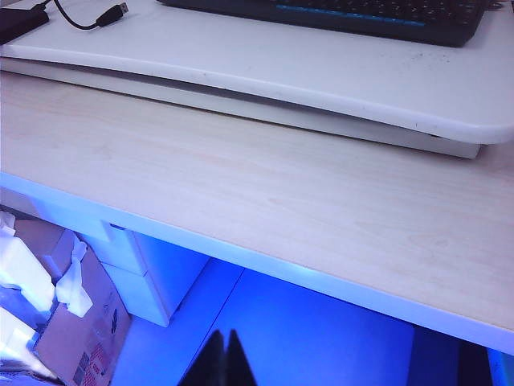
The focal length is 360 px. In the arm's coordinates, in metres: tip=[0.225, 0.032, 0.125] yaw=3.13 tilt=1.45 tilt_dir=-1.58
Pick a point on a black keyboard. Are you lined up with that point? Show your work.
Black keyboard: at (337, 14)
Spot straight below the gripper: below the picture
Error right in the picture ≈ 0.088 m
Error up in the picture ≈ 0.415 m
Picture right, in the arm's axes = (cos(yaw), sin(yaw)) = (cos(3.13), sin(3.13)) = (-1.000, 0.012)
Picture up, in the arm's axes = (-sin(yaw), cos(yaw)) = (-0.012, -1.000)
Move = error right * picture right + error up * picture up = 0.088 * (-1.000, 0.012) + 0.415 * (-0.012, -1.000) = (-0.093, -0.414) m
New position = tip + move = (0.225, 0.032) + (-0.093, -0.414) = (0.132, -0.382) m
Length of the move = sqrt((-0.093)^2 + (-0.414)^2) = 0.424 m
Lined up (within 0.02 m)? 0.424 >= 0.02, so no
